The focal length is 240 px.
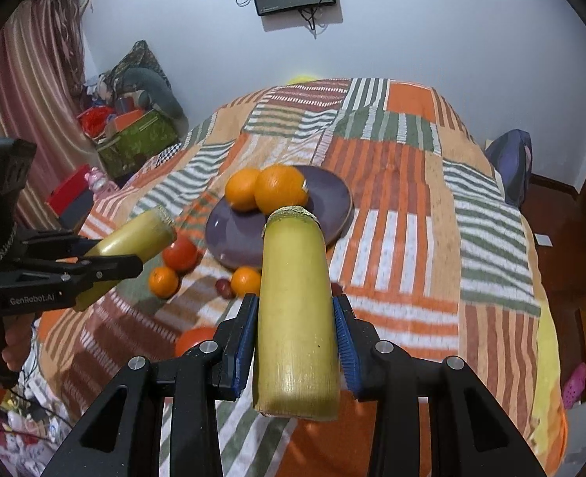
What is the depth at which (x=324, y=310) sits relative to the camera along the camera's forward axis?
10.4 centimetres

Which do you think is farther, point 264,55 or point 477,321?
point 264,55

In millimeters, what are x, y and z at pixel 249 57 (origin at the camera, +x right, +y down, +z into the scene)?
(-245, -1022, 1075)

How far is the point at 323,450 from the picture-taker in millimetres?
123

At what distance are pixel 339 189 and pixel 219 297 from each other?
0.647ft

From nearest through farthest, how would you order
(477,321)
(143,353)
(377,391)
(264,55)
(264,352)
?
(377,391) → (264,352) → (477,321) → (143,353) → (264,55)

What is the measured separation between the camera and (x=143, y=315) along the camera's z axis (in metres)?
0.237

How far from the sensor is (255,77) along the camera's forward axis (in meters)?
1.167

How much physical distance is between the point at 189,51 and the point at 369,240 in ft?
5.221

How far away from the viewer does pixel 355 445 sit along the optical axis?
4.81 inches

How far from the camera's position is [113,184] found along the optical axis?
849 mm

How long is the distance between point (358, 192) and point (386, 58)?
1107 mm

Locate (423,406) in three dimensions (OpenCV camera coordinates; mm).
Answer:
(97, 125, 129)

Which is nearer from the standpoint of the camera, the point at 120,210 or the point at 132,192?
the point at 120,210

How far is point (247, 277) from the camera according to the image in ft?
0.734

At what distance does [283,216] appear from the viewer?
0.460ft

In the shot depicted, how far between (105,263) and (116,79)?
1.763 meters

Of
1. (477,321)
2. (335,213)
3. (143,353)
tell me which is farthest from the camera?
(335,213)

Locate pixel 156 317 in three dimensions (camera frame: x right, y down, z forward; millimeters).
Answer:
(-154, 89, 233)

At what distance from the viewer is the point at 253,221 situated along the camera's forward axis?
32.1 cm

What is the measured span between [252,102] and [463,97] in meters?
1.164

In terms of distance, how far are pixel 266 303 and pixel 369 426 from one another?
129mm

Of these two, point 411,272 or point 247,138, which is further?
point 247,138
